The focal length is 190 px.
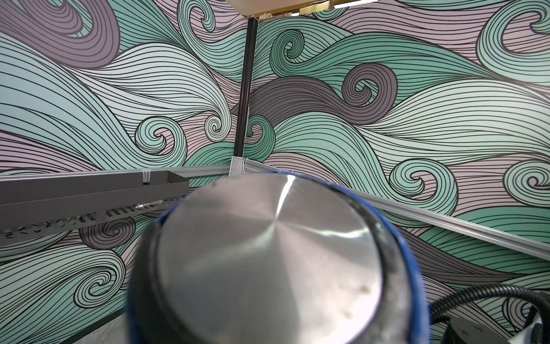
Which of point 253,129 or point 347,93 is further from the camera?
point 253,129

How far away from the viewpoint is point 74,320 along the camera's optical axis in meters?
0.50

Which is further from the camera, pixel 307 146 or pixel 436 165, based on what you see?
pixel 307 146

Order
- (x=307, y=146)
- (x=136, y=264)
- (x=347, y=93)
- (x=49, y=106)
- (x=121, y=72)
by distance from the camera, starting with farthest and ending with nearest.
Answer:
(x=307, y=146), (x=347, y=93), (x=121, y=72), (x=49, y=106), (x=136, y=264)

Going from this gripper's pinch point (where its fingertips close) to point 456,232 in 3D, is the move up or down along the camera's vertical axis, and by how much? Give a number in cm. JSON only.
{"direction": "down", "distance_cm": 8.9}

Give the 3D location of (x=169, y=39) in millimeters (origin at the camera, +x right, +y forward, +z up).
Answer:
(-285, 537, 356)

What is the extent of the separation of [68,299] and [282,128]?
77.1cm

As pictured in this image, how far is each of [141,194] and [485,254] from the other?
2.727 feet

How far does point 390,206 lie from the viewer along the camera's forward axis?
55.4cm

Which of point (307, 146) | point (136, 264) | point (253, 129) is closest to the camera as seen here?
point (136, 264)

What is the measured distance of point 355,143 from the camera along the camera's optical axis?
1.984ft

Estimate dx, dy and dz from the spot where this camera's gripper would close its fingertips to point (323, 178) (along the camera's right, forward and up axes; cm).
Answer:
(18.2, 58.1, 4.1)

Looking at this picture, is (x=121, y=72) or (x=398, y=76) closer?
(x=121, y=72)

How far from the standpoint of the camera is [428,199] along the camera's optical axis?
0.52m

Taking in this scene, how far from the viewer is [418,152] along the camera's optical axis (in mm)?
522

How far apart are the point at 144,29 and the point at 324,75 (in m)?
0.52

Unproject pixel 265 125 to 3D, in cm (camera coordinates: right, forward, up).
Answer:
(-2.6, 78.1, 18.9)

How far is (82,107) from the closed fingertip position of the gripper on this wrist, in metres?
0.57

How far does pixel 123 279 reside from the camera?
0.59m

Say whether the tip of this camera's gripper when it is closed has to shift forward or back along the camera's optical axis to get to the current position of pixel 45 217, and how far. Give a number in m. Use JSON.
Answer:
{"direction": "forward", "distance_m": 0.214}

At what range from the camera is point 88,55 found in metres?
0.42

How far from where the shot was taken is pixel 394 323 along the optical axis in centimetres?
6.9

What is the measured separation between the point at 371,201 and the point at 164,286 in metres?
0.62

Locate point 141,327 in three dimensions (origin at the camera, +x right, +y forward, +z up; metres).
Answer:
(-0.044, 0.065, -0.048)

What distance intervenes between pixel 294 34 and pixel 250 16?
0.20 m

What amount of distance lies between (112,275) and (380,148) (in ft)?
2.83

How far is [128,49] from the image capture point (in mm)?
469
